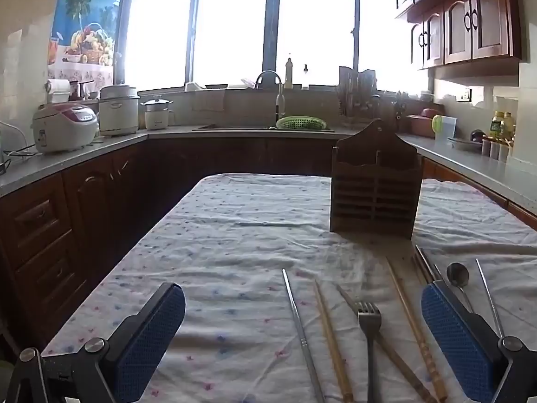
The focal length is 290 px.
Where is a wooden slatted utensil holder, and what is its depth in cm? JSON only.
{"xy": [375, 171], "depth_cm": 43.4}
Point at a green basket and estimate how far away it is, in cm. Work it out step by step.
Position in the image: (300, 123)
Edge pixels: (276, 122), (325, 122)
Apparent size = 325 - 276 = 49 px
Real size ≈ 27.9 cm
Distance = focal length × real size / apparent size = 290 × 27.9 / 49 = 165.1 cm
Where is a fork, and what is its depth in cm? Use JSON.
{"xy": [370, 318], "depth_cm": 26.5}
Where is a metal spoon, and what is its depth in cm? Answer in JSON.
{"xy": [458, 274], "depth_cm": 33.0}
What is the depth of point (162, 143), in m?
1.449
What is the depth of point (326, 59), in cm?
200.4
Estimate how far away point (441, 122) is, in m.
1.411
